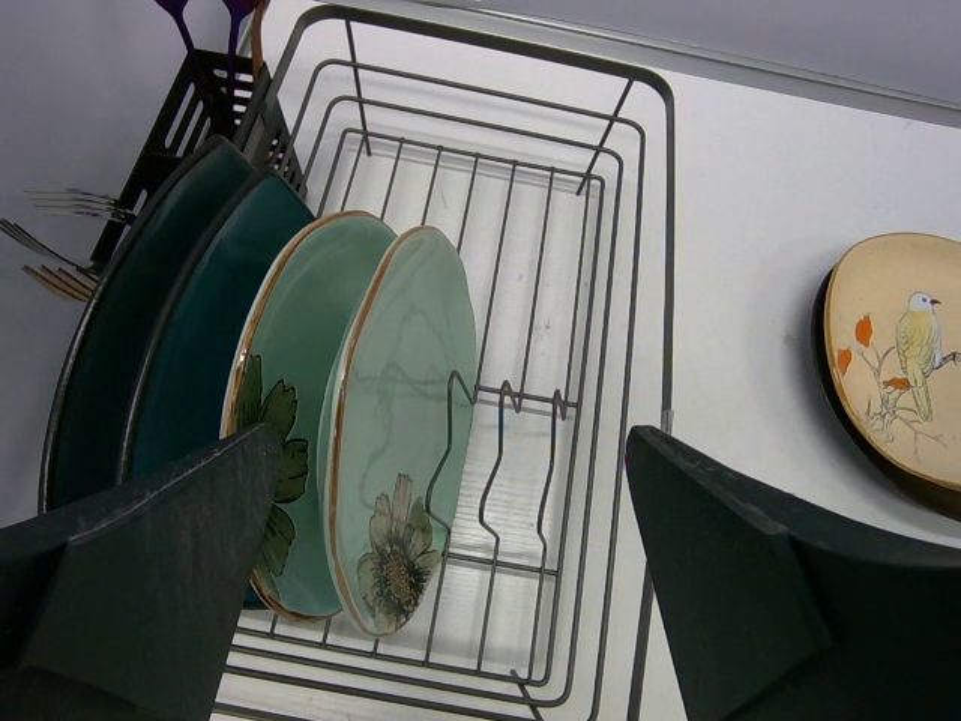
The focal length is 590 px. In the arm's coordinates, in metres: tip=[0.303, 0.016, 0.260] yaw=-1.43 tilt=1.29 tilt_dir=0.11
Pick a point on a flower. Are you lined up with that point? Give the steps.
Flower: pixel (395, 571)
Spot straight below the gripper: (431, 532)
Offset right in the picture ≈ -0.017 m
Offset up in the picture ≈ -0.023 m
Picture right, in the arm's axes = (cos(yaw), sin(yaw)) = (cos(-1.43), sin(-1.43)) = (0.140, -0.990)
Picture up, in the arm's axes = (-sin(yaw), cos(yaw)) = (0.990, 0.140)
Move = offset right × picture right + offset up × picture up = -0.017 × (0.140, -0.990) + (-0.023) × (0.990, 0.140) = (-0.025, 0.014) m
Target = tip + move = (0.303, 0.016) + (-0.025, 0.014) = (0.278, 0.030) m
Length of the move = √((-0.025)² + 0.014²) = 0.029 m
Lined up (within 0.02 m)? 0.029 ≥ 0.02, so no
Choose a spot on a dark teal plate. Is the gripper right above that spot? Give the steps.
Dark teal plate: pixel (111, 338)
Spot straight below the gripper: (431, 532)
Offset right in the picture ≈ -0.116 m
Offset up in the picture ≈ 0.045 m
Picture right, in the arm's axes = (cos(yaw), sin(yaw)) = (cos(-1.43), sin(-1.43)) = (0.140, -0.990)
Picture up, in the arm's axes = (-sin(yaw), cos(yaw)) = (0.990, 0.140)
Move = offset right × picture right + offset up × picture up = -0.116 × (0.140, -0.990) + 0.045 × (0.990, 0.140) = (0.028, 0.121) m
Target = tip + move = (0.303, 0.016) + (0.028, 0.121) = (0.331, 0.137) m
Length of the move = √(0.028² + 0.121²) = 0.124 m
Lined up (within 0.02 m)? 0.124 ≥ 0.02, so no
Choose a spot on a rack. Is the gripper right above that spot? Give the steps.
Rack: pixel (532, 179)
Spot straight below the gripper: (431, 532)
Offset right in the picture ≈ 0.074 m
Offset up in the picture ≈ 0.289 m
Picture right, in the arm's axes = (cos(yaw), sin(yaw)) = (cos(-1.43), sin(-1.43)) = (0.140, -0.990)
Picture up, in the arm's axes = (-sin(yaw), cos(yaw)) = (0.990, 0.140)
Move = offset right × picture right + offset up × picture up = 0.074 × (0.140, -0.990) + 0.289 × (0.990, 0.140) = (0.296, -0.033) m
Target = tip + move = (0.303, 0.016) + (0.296, -0.033) = (0.599, -0.017) m
Length of the move = √(0.296² + (-0.033)²) = 0.298 m
Lined up (within 0.02 m)? 0.298 ≥ 0.02, so no
